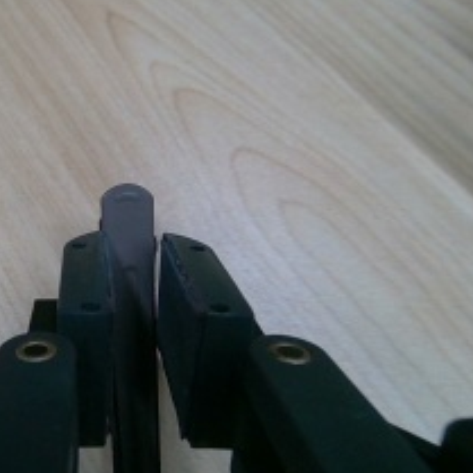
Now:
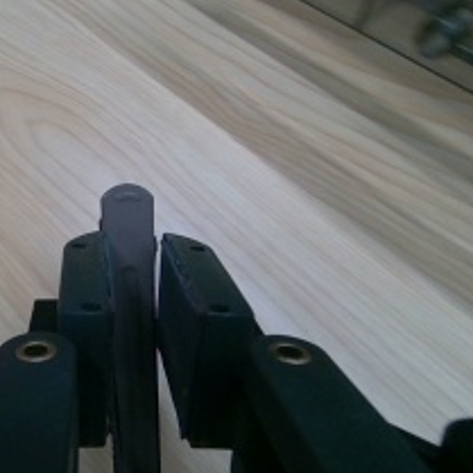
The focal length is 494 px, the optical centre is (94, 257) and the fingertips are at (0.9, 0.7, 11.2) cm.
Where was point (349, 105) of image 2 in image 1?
out of view
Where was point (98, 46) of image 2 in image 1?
[357, 105]
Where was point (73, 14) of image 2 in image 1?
[326, 59]
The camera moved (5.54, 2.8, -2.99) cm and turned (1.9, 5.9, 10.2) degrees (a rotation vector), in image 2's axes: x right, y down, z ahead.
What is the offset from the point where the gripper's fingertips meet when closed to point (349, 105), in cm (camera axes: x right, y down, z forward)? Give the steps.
Same point in image 1: out of view, so can't triangulate
Estimated depth ≈ 16.8 cm
Right of the camera = (x - centre x) * depth / focal length = (349 - 94) * 16.8 / 494 = 8.7 cm
Down from the camera = (y - centre y) * depth / focal length = (105 - 257) * 16.8 / 494 = -5.2 cm
From the fingertips = (right, down, depth) - fingertips = (8.7, -5.2, 16.8) - (0.9, 0.7, 11.2) = (7.8, -5.9, 5.6) cm
If I closed now, would that point be between the fingertips? no
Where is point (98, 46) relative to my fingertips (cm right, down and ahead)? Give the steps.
Same point in image 1: (357, 105)
Lens distortion: small
Corrected for the turn = (357, 105) rotated by (-1.9, -5.9, -10.2) degrees = (265, 92)
Parallax in x = 265 - 98 = 167 px
Pixels from centre = 265 - 94 = 171 px
Depth = (focal length * move right - pixels from centre * move ahead) / parallax = (494 * 5.54 - 171 * (-2.99)) / 167 = (2736.76 - (-511.29)) / 167 = 3248.05 / 167 = 19.4 cm
Right of the camera = (x - centre x) * depth / focal length = (98 - 94) * 19.4 / 494 = 0.2 cm
Down from the camera = (y - centre y) * depth / focal length = (46 - 257) * 19.4 / 494 = -8.3 cm
From the fingertips = (right, down, depth) - fingertips = (0.2, -8.3, 19.4) - (0.9, 0.7, 11.2) = (-0.7, -9.0, 8.2) cm
If I closed now, would that point be between the fingertips? no
